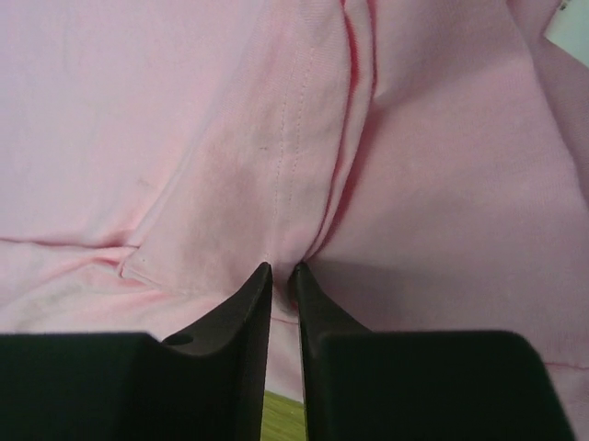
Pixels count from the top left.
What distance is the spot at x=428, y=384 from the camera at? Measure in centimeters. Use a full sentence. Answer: In camera coordinates, the spot at x=428, y=384 has a depth of 3.1cm.
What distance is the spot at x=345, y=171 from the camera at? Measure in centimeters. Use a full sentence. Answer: In camera coordinates, the spot at x=345, y=171 has a depth of 12.9cm.
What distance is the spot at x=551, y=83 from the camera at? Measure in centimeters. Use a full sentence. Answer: In camera coordinates, the spot at x=551, y=83 has a depth of 10.0cm.
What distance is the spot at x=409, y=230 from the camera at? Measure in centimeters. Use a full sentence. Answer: In camera coordinates, the spot at x=409, y=230 has a depth of 12.8cm.
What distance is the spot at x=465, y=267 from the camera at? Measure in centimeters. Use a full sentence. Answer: In camera coordinates, the spot at x=465, y=267 has a depth of 12.2cm.
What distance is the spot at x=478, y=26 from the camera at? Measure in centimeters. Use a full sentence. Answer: In camera coordinates, the spot at x=478, y=26 has a depth of 10.0cm.
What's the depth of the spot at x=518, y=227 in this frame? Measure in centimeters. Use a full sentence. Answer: The distance from the camera to the spot at x=518, y=227 comes out to 11.2cm.
